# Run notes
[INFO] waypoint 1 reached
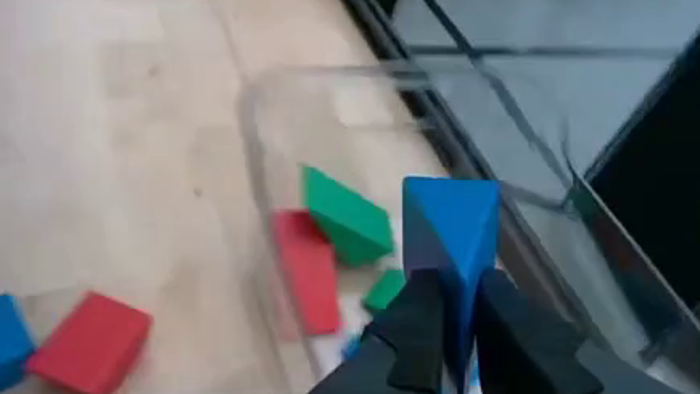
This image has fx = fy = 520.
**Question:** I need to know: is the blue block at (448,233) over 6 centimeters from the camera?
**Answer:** Yes.

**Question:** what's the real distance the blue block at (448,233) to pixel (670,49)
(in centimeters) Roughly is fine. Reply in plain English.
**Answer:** Approximately 307 centimeters.

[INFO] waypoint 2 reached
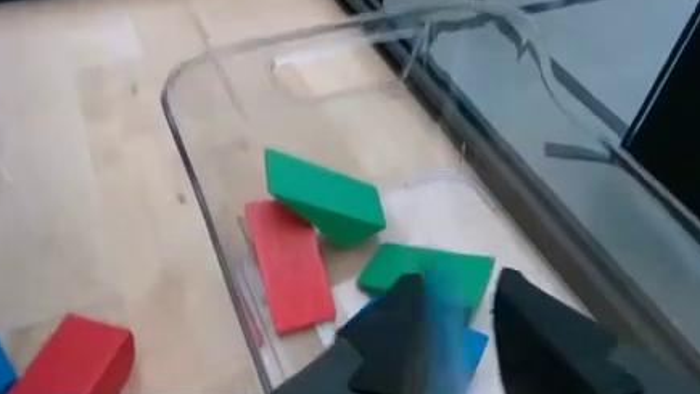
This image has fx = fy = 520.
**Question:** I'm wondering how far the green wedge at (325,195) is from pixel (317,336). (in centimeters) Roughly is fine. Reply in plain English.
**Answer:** Around 7 centimeters.

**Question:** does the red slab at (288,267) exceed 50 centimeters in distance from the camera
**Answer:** No.

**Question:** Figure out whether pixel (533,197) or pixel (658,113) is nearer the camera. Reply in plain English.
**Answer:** Pixel (533,197) is nearer the lens.

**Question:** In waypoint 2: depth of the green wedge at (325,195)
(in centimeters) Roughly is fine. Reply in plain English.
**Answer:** 26 centimeters or so.

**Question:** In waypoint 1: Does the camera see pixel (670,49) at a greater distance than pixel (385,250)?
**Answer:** Yes.

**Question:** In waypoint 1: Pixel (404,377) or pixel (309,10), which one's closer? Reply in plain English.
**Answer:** The closer one is pixel (404,377).

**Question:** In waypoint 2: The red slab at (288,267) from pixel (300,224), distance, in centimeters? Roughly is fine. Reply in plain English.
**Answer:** Around 2 centimeters, point to point.

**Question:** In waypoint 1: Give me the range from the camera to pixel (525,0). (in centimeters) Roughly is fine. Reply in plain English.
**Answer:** About 261 centimeters.

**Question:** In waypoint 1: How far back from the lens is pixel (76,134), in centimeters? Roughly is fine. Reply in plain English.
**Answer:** Looks like 33 centimeters.

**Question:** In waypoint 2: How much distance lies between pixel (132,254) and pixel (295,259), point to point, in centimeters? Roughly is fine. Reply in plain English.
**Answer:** They're about 9 centimeters apart.

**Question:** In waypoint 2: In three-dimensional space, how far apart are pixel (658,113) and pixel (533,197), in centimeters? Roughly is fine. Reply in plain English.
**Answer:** Straight line: 128 centimeters.

